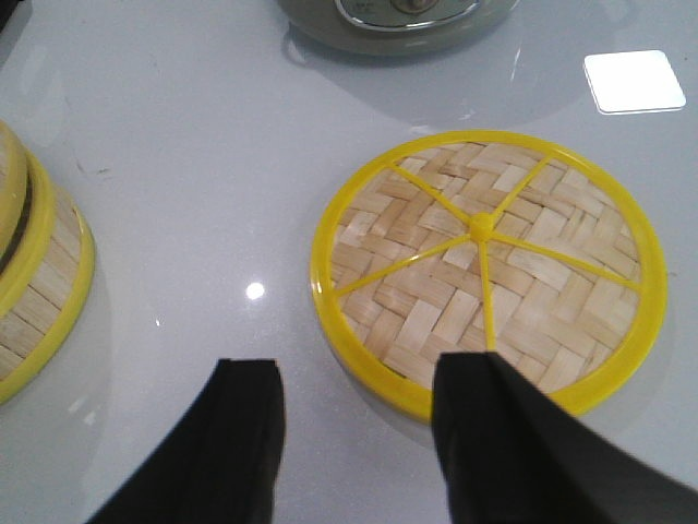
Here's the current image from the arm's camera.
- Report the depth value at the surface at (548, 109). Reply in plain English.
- In this image, the depth of the surface at (548, 109) is roughly 43.8 cm.
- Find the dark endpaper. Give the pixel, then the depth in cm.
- I can't answer that: there isn't a dark endpaper in the photo.
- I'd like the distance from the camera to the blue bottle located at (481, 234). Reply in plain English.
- The camera can't see the blue bottle from here.
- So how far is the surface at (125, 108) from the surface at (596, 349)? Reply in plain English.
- From the surface at (125, 108) to the surface at (596, 349) it is 42.8 cm.
